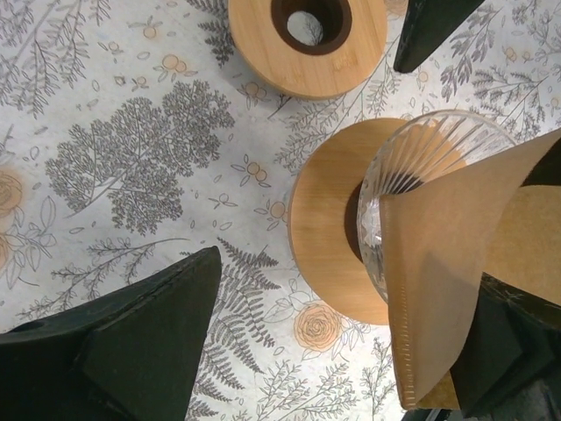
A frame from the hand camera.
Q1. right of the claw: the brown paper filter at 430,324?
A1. Yes.

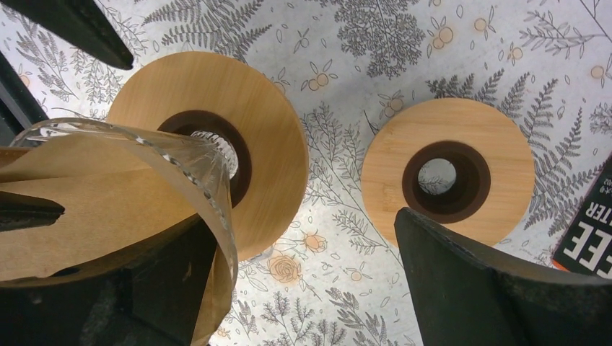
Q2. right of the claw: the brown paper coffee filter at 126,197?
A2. No.

